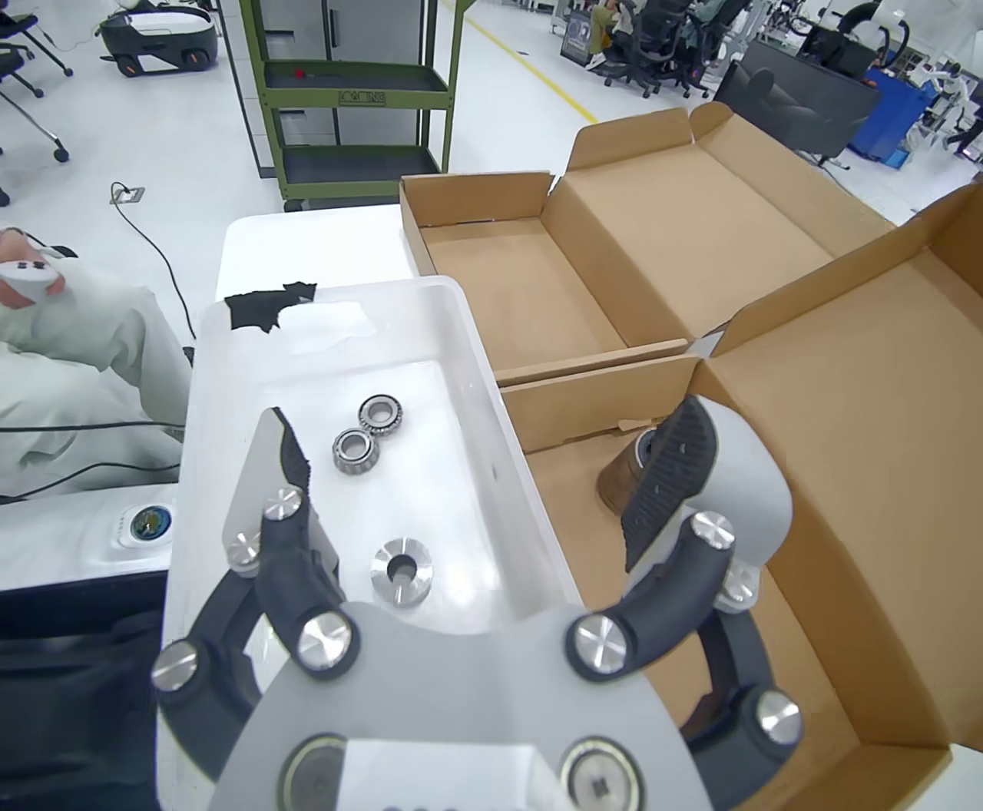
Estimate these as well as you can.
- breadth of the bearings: 3.7 centimeters
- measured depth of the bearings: 31.2 centimeters
